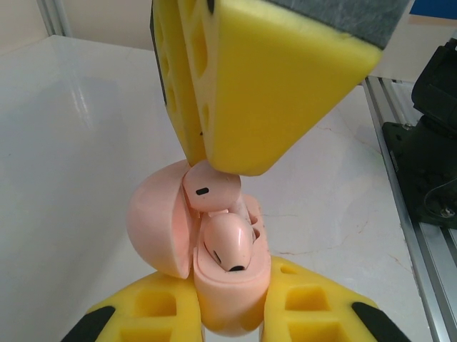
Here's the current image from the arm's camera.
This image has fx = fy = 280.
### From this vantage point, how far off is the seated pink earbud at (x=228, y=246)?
6.7 centimeters.

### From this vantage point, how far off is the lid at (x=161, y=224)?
6.5 centimeters.

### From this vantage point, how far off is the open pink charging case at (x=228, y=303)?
6.5 centimeters.

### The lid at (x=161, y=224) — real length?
2.8 centimeters.

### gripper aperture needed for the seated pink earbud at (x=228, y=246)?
1.3 centimeters.

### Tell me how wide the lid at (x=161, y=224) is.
1.8 centimeters.

